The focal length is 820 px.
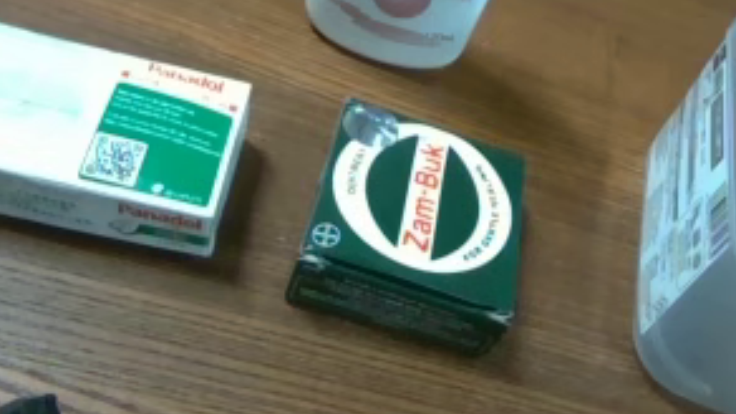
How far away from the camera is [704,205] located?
0.22m

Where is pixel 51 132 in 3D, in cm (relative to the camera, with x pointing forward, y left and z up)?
(22.4, 8.2, 2.0)

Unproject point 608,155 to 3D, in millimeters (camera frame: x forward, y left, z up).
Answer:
(310, -94, 20)

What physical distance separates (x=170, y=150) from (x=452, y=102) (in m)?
0.12

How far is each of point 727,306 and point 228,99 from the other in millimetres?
152

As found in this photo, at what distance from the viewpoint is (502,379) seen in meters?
0.24

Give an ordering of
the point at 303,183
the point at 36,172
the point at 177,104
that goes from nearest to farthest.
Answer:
the point at 36,172
the point at 177,104
the point at 303,183

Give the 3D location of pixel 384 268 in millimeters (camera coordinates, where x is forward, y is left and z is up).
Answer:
(225, -5, -17)

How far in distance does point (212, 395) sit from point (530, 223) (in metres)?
0.12

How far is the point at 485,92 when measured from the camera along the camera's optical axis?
0.31 metres

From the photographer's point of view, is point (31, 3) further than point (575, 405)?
Yes

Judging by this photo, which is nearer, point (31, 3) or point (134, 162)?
point (134, 162)

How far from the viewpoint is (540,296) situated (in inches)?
10.43

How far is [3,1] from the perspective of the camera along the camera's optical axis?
0.28m

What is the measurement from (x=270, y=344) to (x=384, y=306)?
0.03 meters

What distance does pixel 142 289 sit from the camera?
0.24m

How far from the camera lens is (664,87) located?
1.122ft

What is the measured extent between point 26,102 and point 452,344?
13.5cm

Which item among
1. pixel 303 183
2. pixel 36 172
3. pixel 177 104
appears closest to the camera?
pixel 36 172

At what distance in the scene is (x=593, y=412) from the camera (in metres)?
0.24

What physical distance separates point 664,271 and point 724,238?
1.83 inches

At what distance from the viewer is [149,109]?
234 mm
